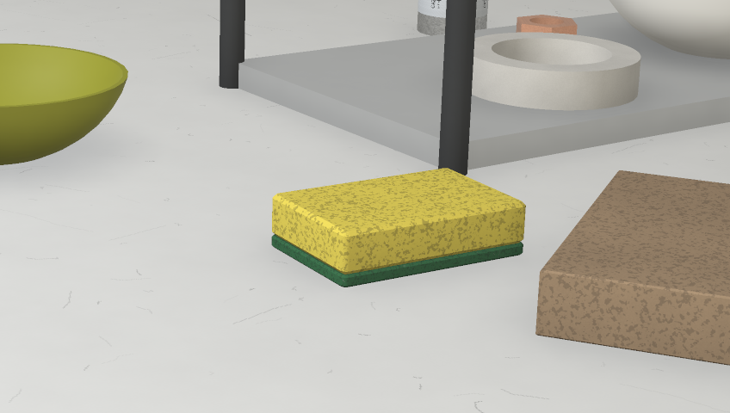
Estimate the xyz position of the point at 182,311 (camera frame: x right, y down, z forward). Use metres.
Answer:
(-0.080, 0.046, 0.787)

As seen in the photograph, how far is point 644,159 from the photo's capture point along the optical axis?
1047 mm

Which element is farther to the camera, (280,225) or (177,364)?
(280,225)

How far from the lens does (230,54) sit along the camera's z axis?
3.834 ft

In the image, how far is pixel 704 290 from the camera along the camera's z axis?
2.454 feet

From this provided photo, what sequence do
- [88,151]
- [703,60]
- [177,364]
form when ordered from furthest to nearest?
[703,60], [88,151], [177,364]

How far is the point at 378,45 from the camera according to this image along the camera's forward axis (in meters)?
1.239

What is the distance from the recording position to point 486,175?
3.299 ft

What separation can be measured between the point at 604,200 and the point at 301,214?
5.79 inches

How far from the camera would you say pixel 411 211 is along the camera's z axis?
0.848 metres

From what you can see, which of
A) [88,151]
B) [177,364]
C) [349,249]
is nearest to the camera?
[177,364]

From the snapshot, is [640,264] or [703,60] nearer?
[640,264]

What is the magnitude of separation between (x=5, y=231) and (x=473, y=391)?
28.4cm

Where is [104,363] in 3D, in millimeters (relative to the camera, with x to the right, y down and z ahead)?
(-106, 64, 729)

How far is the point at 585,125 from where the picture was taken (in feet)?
3.482

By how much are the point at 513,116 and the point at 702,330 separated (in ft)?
1.106

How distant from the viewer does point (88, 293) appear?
0.804 meters

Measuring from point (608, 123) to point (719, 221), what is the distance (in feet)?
0.790

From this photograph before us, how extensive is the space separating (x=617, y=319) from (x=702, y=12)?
473 millimetres

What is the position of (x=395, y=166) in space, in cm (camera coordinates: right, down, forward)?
(1.7, -2.3, 101.6)

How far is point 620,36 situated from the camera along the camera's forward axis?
1.294m

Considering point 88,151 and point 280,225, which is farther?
point 88,151

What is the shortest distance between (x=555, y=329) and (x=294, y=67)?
439 millimetres
